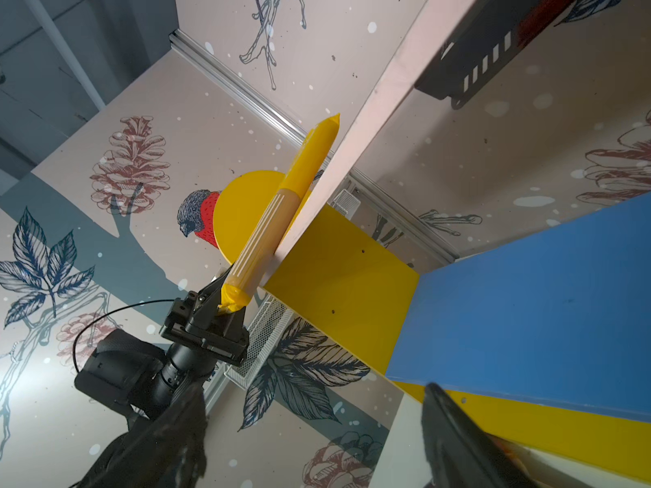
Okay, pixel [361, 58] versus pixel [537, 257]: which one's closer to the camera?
pixel [537, 257]

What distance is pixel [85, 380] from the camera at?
28.7cm

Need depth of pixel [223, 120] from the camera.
71.2cm

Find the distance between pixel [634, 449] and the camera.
28.9cm

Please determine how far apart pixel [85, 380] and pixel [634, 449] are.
57.1cm

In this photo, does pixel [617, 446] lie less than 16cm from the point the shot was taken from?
no

